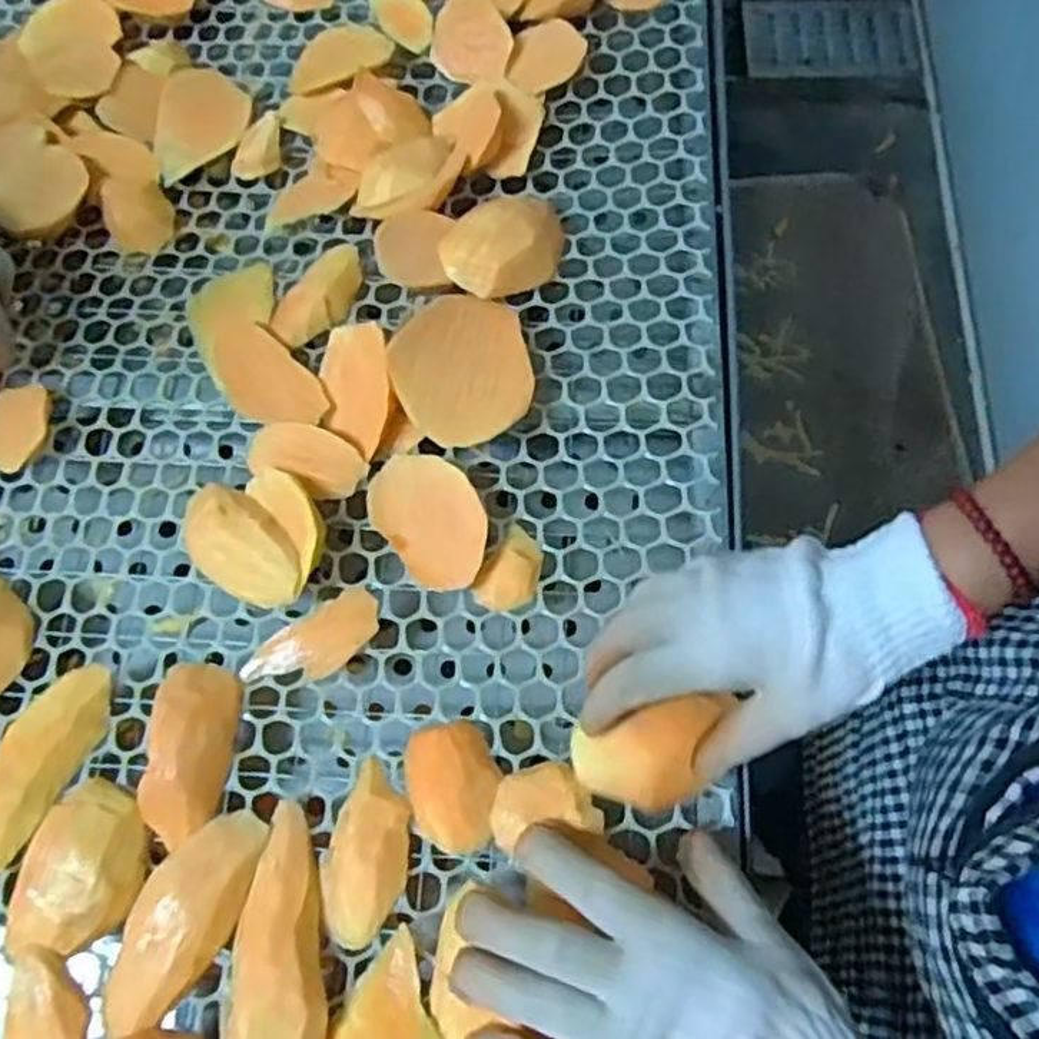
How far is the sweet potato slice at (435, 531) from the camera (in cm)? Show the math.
Endpoints: (429, 455), (429, 589)
Actual size ≈ 7.4 cm
Size in the image = 589 − 455 = 134 px
Focal length ≈ 890 px
Depth = focal length × actual size ÷ size in the image = 890 × 7.4 ÷ 134 = 49.1 cm
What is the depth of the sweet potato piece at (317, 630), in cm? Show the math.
Endpoints: (246, 682), (376, 598)
Actual size ≈ 8.3 cm
Size in the image = √((376 − 246)² + (682 − 598)²) = 155 px
Depth = focal length × actual size ÷ size in the image = 890 × 8.3 ÷ 155 = 47.7 cm
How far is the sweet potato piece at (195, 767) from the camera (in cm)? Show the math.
Endpoints: (207, 663), (170, 850)
Actual size ≈ 9.7 cm
Size in the image = √((207 − 170)² + (850 − 663)²) = 191 px
Depth = focal length × actual size ÷ size in the image = 890 × 9.7 ÷ 191 = 45.2 cm
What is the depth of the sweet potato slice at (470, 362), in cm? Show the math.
Endpoints: (461, 295), (461, 448)
Actual size ≈ 8.7 cm
Size in the image = 448 − 295 = 153 px
Depth = focal length × actual size ÷ size in the image = 890 × 8.7 ÷ 153 = 50.6 cm
